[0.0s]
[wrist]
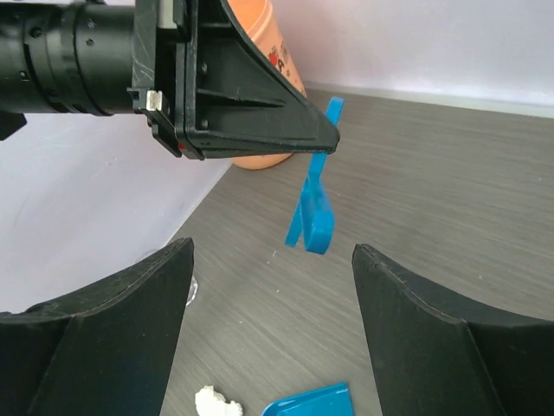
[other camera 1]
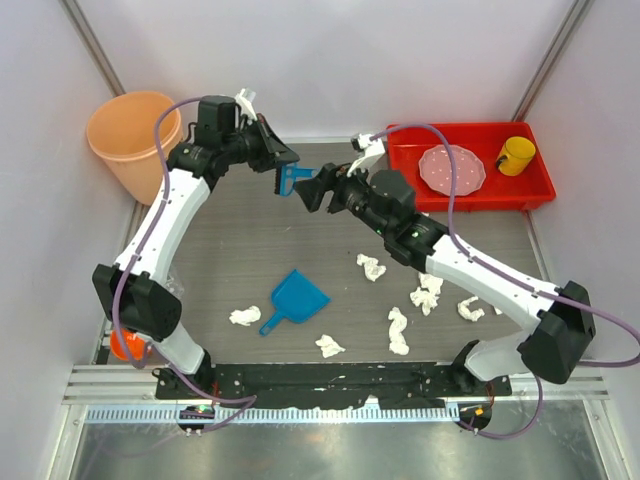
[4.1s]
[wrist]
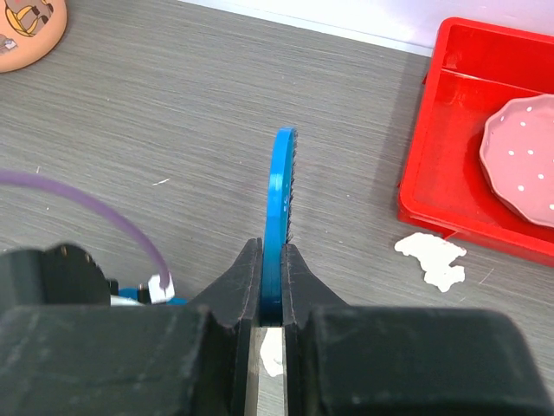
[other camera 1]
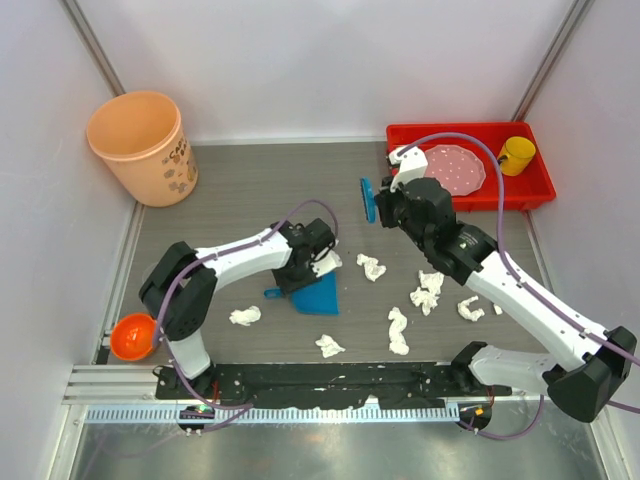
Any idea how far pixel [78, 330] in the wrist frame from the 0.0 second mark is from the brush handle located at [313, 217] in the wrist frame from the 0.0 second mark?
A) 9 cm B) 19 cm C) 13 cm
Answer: A
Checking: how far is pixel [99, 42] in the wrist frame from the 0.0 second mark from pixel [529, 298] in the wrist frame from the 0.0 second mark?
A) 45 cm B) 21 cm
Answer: A
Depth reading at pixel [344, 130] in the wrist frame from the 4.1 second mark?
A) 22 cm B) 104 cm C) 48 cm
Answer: C
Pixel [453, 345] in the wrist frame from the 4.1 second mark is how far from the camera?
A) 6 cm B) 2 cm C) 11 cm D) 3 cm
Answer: D
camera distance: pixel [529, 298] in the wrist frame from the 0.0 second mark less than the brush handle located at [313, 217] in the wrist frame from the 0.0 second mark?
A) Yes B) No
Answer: B
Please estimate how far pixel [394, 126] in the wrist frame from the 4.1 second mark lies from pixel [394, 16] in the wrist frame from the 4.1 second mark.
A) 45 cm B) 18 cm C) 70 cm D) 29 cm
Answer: B
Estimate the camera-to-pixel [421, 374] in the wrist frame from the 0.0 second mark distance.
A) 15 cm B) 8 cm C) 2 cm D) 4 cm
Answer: B
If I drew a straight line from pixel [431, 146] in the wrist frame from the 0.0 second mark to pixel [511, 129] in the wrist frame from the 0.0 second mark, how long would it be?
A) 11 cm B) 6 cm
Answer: A
